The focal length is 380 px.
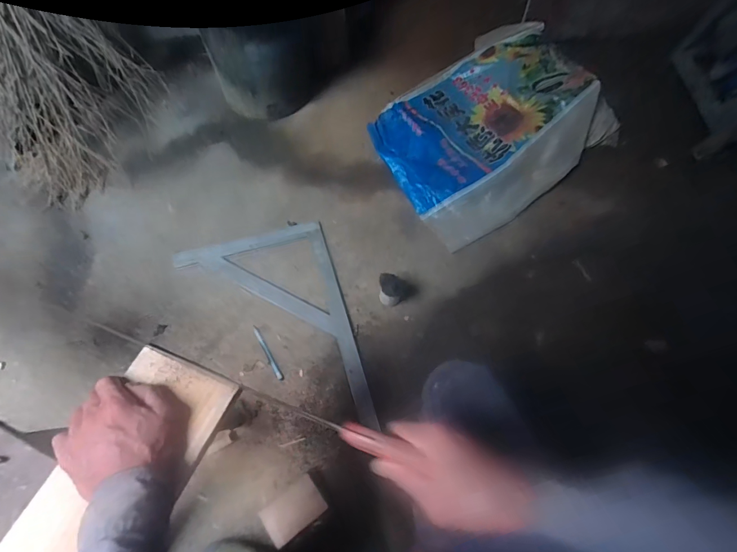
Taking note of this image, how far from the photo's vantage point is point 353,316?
0.993m

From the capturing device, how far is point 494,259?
1006mm

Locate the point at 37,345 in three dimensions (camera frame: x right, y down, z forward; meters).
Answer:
(-0.802, 0.169, 0.928)

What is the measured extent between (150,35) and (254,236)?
0.807 metres

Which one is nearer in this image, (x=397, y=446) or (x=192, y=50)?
(x=397, y=446)

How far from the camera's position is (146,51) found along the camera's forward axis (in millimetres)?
1261

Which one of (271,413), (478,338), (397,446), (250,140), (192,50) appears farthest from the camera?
(192,50)

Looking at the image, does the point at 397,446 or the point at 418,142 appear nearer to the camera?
the point at 397,446

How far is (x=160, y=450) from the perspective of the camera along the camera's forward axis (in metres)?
0.379

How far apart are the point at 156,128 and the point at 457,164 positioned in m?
0.885

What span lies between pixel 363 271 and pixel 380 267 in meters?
0.049

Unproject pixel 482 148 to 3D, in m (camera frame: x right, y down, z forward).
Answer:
(0.352, -0.393, 1.181)

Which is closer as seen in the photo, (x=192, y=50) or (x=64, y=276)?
(x=64, y=276)

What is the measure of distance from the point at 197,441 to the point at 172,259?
2.350 ft

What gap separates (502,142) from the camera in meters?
1.173

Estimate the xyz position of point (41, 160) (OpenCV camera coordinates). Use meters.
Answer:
(-0.878, -0.310, 1.030)

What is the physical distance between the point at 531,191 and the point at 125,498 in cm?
112.0

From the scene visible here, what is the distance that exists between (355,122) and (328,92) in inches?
6.94

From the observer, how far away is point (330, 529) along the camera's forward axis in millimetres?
795

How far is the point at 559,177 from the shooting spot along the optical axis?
1139 millimetres

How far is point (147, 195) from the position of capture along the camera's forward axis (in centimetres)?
107.0

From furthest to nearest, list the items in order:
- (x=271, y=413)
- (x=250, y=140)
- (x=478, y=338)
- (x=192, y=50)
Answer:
(x=192, y=50) > (x=250, y=140) > (x=478, y=338) > (x=271, y=413)

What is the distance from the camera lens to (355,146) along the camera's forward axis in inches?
46.38
